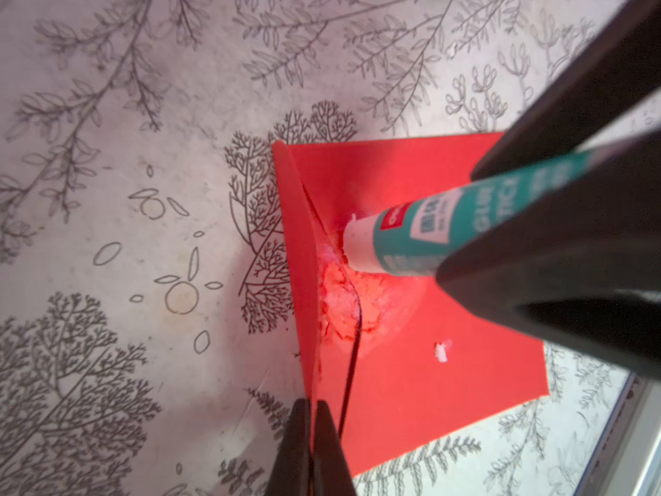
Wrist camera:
Do the fingers need to come up or go down in the wrist cam's view to aim at the glue stick?
A. down
B. up
Answer:
B
The red envelope at column 414, row 399 within 0.09 metres of the fingers' ends?
A. No
B. Yes
Answer:
B
right shift needed to reach the glue stick?
A. No
B. Yes
Answer:
B
